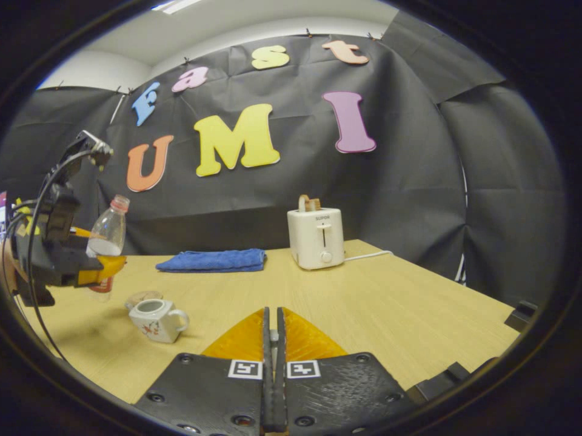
how far is it point (343,221) to the teapot at (157,319)
A) 27 inches
B) 54 inches
C) 14 inches
Answer: A
Camera-to-point (231,261) range?
A) 21 inches
B) 93 inches
C) 193 inches
D) 45 inches
Answer: A
Roughly how far is point (231,261) from point (147,297) in the actual scene?
A) 18 inches
B) 11 inches
Answer: B
Tell me how far into the scene point (360,101) sits, measured from the camera.
A) 6 inches
B) 3 inches
C) 12 inches
D) 25 inches
Answer: D
Judging by depth only, is point (147,297) nearer to the viewer than the teapot at (157,319)?
A) No
B) Yes
Answer: A
